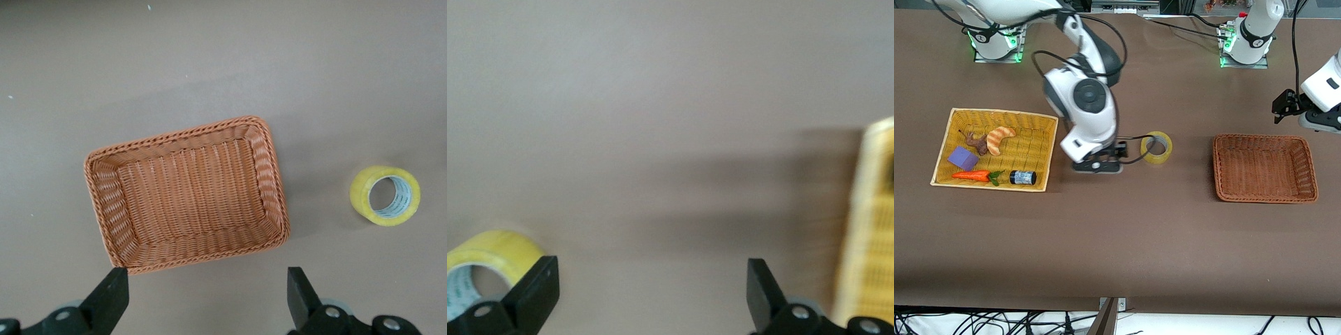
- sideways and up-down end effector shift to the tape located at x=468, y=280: 23 centimeters to the left, 11 centimeters down
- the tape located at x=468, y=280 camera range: 36 centimeters
